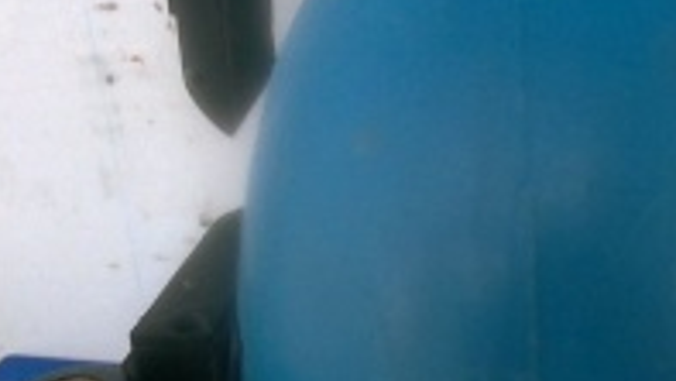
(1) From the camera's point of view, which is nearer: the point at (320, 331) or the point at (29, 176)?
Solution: the point at (320, 331)
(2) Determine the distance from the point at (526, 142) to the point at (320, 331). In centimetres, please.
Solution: 2.5 cm
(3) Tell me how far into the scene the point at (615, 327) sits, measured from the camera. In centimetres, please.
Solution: 6.2 cm
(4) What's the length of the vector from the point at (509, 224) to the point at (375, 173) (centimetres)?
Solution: 1.3 cm
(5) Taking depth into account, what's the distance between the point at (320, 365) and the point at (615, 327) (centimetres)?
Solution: 2.7 cm
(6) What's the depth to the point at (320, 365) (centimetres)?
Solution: 6.9 cm
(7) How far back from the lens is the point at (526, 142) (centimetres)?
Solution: 6.5 cm
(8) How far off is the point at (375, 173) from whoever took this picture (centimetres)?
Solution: 6.9 cm
